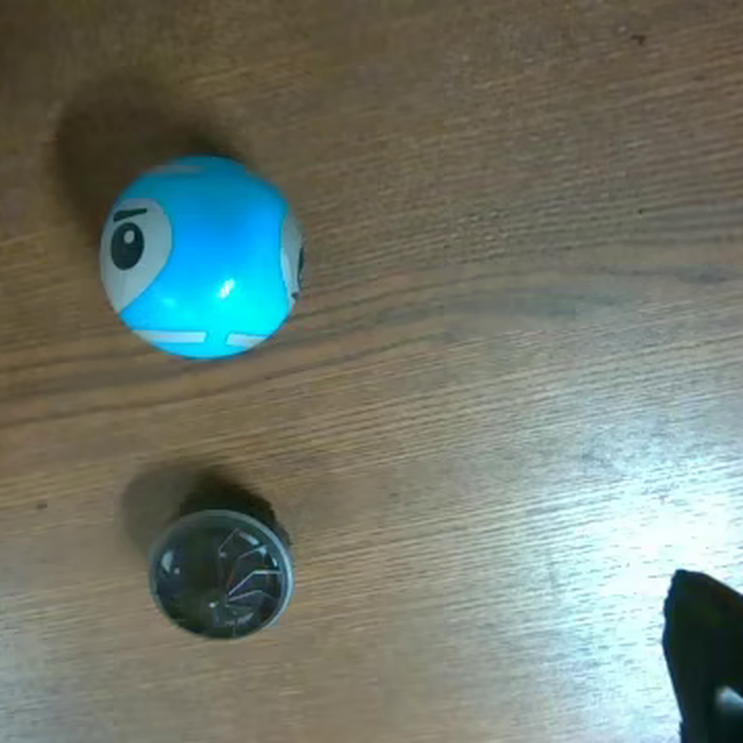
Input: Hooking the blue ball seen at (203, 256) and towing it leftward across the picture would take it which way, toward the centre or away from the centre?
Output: away from the centre
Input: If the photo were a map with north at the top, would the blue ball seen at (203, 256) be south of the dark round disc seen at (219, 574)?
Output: no
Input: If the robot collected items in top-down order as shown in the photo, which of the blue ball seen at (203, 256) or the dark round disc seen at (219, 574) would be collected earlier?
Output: the blue ball
